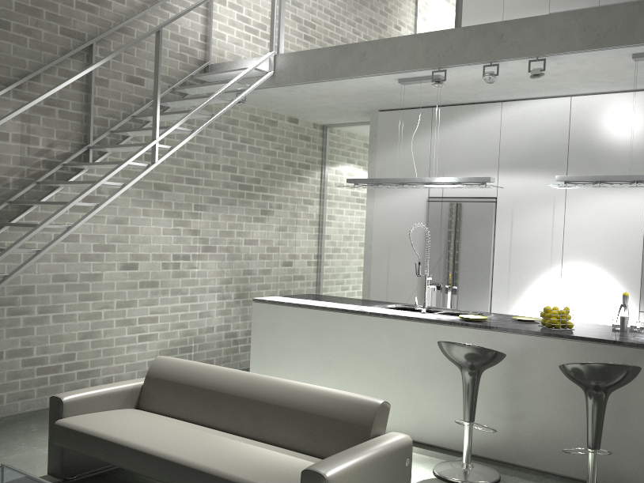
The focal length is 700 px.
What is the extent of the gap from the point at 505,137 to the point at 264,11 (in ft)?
10.2

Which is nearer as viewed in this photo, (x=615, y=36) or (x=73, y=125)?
(x=615, y=36)

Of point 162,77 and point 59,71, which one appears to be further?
point 162,77

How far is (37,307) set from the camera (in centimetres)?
583

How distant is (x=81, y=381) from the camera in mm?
6207

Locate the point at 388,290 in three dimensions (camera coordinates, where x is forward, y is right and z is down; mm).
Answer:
(7755, 738, 543)

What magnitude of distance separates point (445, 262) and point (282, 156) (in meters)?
2.41

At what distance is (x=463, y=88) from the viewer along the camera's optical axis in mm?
6605

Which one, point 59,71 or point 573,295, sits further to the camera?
point 573,295

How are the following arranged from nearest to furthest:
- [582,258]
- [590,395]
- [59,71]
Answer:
[590,395] → [59,71] → [582,258]

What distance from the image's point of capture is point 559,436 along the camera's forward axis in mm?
4793

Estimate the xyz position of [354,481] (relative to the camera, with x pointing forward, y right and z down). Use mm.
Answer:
(3251, 153, 1123)

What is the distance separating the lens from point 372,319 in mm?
5665

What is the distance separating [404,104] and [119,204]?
10.3ft

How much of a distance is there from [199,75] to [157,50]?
4.57 feet

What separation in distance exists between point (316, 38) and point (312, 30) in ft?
0.42

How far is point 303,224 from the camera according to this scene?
8.83m

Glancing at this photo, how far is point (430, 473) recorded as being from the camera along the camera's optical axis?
473 centimetres

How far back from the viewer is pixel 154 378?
4648mm

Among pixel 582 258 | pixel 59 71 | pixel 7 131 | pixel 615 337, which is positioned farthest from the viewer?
pixel 582 258

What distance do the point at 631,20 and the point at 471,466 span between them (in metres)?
3.27

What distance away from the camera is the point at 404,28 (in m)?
10.7

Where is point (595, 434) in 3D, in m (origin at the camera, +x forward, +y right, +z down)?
(4.19, 1.63, 1.15)
